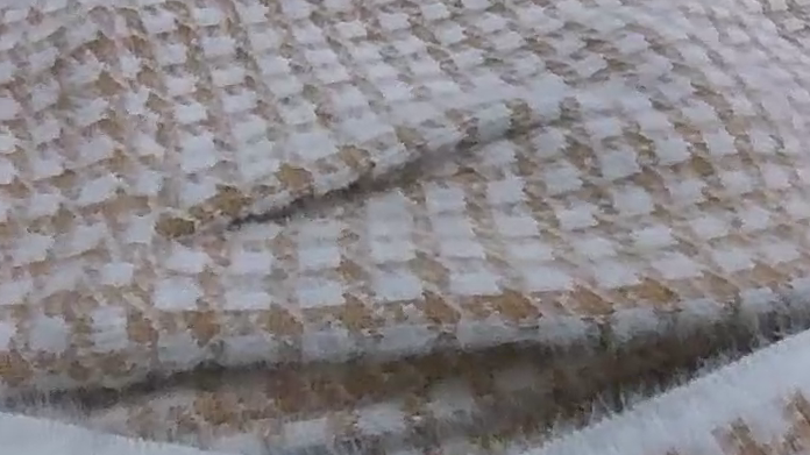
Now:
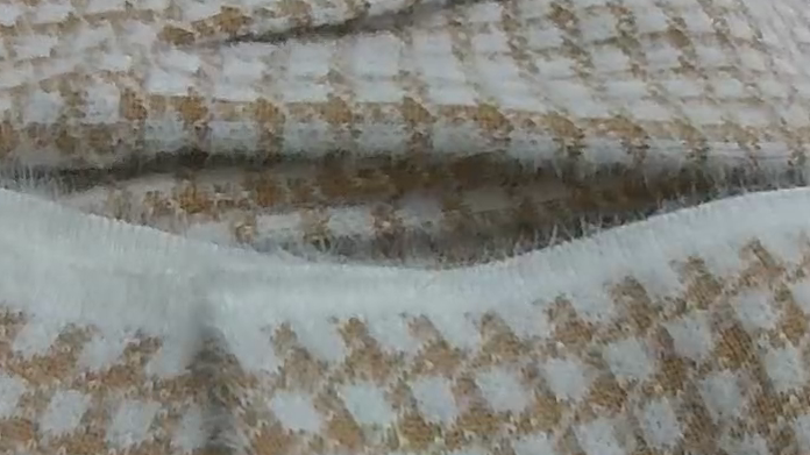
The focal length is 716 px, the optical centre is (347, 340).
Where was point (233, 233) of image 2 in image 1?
[262, 442]
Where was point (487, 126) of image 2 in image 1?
[513, 315]
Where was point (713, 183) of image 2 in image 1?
[751, 331]
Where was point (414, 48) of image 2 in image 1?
[427, 207]
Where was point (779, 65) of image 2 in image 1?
[802, 177]
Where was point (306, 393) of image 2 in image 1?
out of view
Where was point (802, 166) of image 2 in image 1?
out of view
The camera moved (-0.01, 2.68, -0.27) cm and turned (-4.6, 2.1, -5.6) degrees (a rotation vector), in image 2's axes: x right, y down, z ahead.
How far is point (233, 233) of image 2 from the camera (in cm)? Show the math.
In image 1: (262, 442)
Lens distortion: small
Corrected for the turn = (262, 442) rotated by (4.6, -2.1, 5.6) degrees = (229, 374)
Shift in y = 374 - 233 = 141 px
Pixels from centre = 374 - 340 = 34 px
Depth = (focal length * move down - pixels from centre * move ahead) / shift = (716 * 2.68 - 34 * (-0.27)) / 141 = (1918.88 - (-9.18)) / 141 = 1928.06 / 141 = 13.7 cm
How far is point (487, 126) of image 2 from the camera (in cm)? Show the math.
In image 1: (513, 315)
Lens distortion: too large to triangulate
Depth ≈ 12.5 cm
